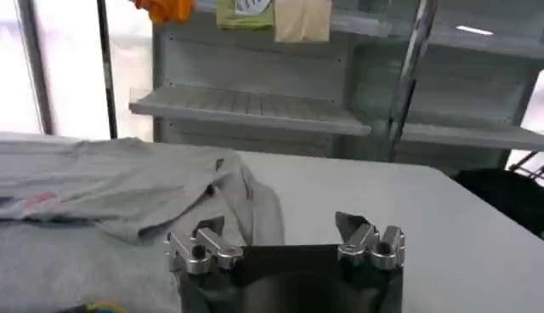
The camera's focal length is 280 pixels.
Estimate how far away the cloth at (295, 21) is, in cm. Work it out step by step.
Real size ≈ 18.5 cm
Edge pixels: (275, 21), (330, 21)
Apparent size = 330 - 275 = 55 px
Depth = focal length · real size / apparent size = 280 · 18.5 / 55 = 94.2 cm
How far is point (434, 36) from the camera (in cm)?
102.0
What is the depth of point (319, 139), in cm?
146.3
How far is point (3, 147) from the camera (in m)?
0.418
